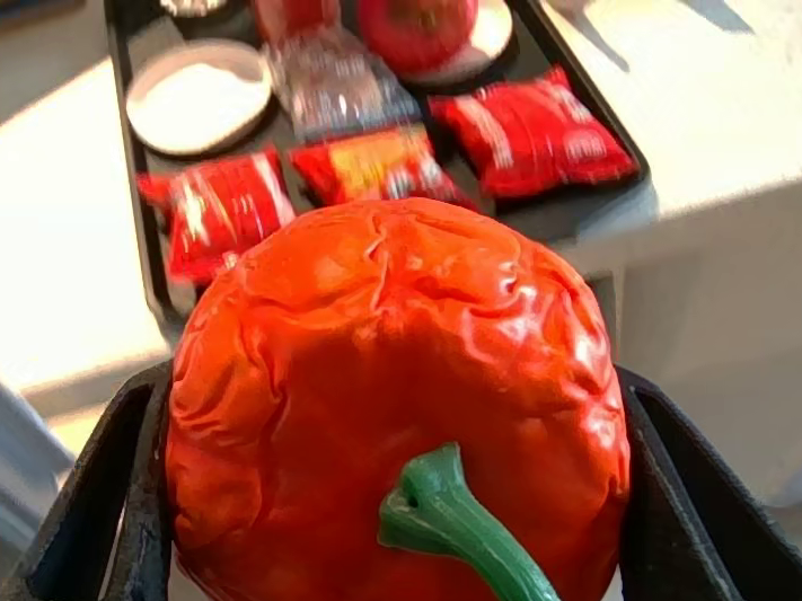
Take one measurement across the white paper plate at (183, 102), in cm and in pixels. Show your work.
True size ~ 10.8 cm
Edges: (131, 124), (268, 67)
Size in the image = sqrt((268 - 131)**2 + (124 - 67)**2) = 148 px
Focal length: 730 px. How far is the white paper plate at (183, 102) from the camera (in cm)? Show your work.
Distance from the camera = focal length * true size / size in the image = 730 * 10.8 / 148 = 53.3 cm
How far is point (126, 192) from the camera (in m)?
0.527
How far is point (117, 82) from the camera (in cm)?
55.7
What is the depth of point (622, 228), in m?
0.425
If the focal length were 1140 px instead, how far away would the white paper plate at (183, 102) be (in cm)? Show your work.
Distance from the camera = focal length * true size / size in the image = 1140 * 10.8 / 148 = 83.2 cm
